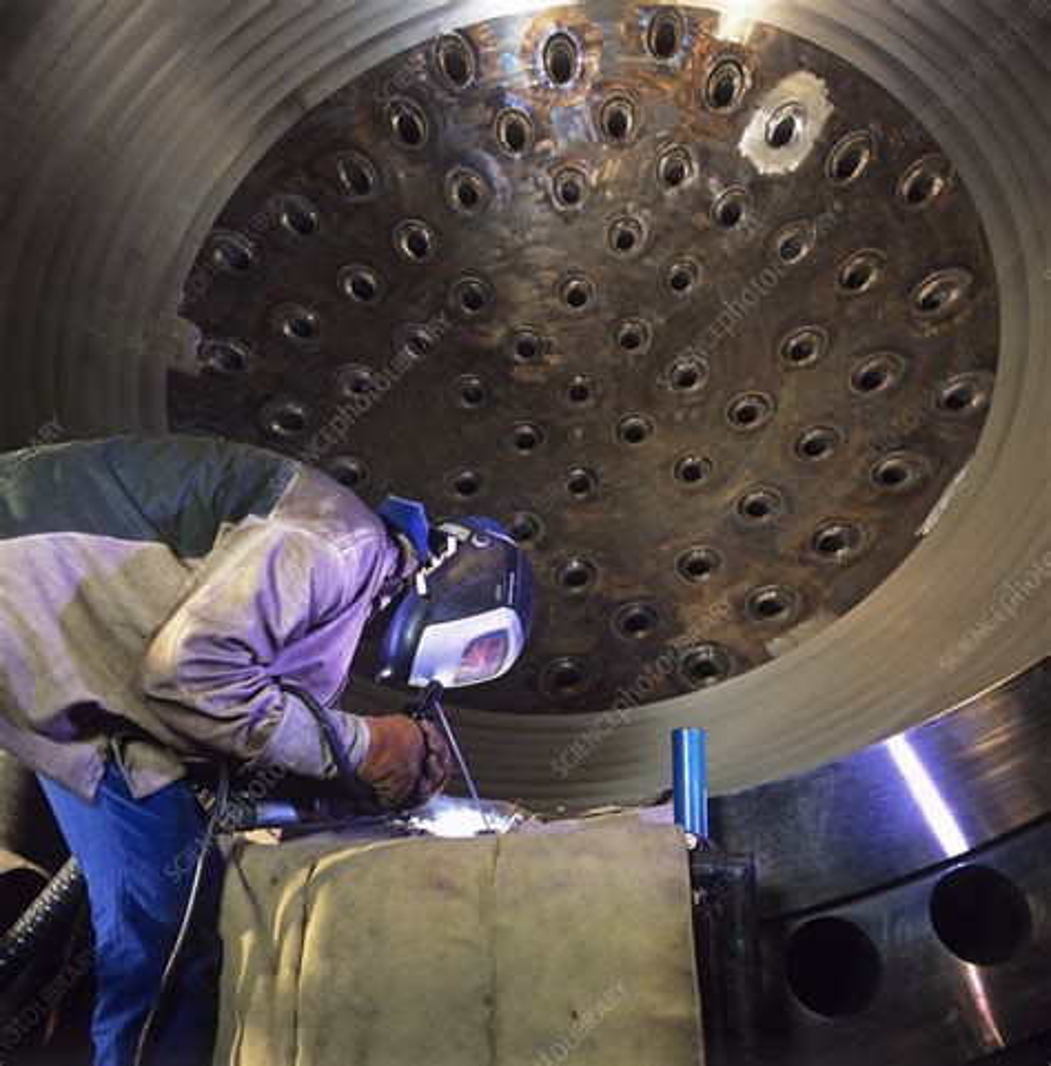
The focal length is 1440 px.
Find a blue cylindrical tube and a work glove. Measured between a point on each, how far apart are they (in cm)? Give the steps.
Blue cylindrical tube: pixel (690, 781), depth: about 232.5 cm
Work glove: pixel (404, 763), depth: about 242.7 cm
Gap in the image plane: about 47.0 cm
Depth gap = 242.7 - 232.5 = 10.2 cm
Total distance = sqrt(gap in the image plane^2 + depth gap^2) = sqrt(47.0^2 + 10.2^2) = 48.1 cm
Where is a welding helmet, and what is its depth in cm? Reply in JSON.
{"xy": [457, 601], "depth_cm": 266.9}
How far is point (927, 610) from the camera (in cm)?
324.7
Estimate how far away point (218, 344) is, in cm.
340.1
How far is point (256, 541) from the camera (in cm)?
218.8
